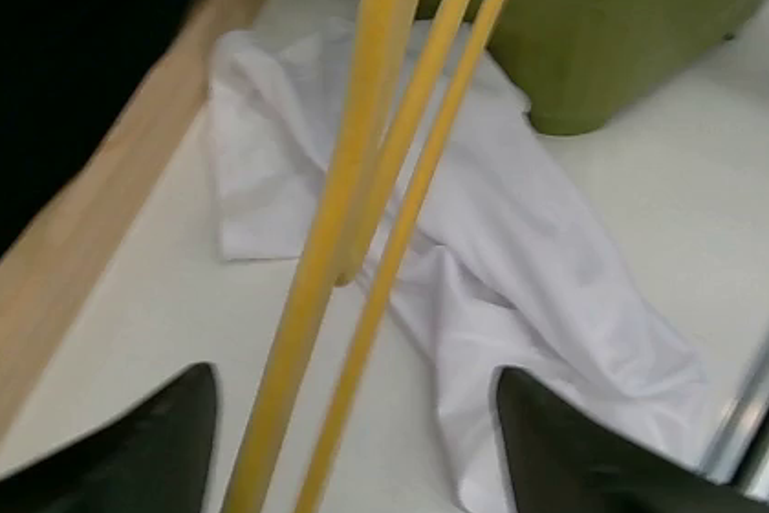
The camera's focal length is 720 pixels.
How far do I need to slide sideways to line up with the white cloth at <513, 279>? Right: 82 mm
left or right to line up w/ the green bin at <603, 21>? Right
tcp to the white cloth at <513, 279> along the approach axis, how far 192 mm
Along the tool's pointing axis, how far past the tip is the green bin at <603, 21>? 299 mm
